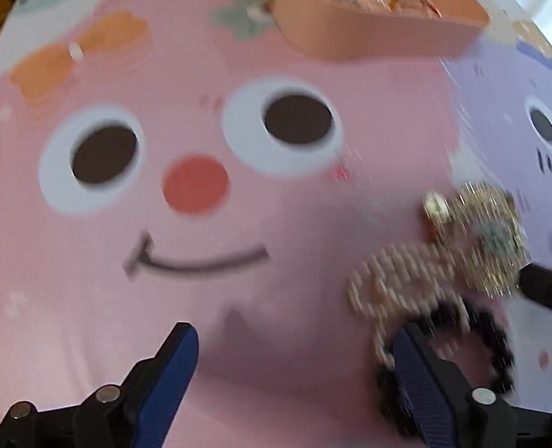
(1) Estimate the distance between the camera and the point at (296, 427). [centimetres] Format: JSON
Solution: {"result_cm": 13.6}
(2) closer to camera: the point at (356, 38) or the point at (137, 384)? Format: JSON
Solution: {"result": "point at (137, 384)"}
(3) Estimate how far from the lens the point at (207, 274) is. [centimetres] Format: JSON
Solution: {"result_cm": 15.3}
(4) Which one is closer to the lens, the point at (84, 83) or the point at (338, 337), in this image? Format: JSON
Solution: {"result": "point at (338, 337)"}
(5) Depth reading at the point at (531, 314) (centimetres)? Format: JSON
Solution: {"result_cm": 17.0}
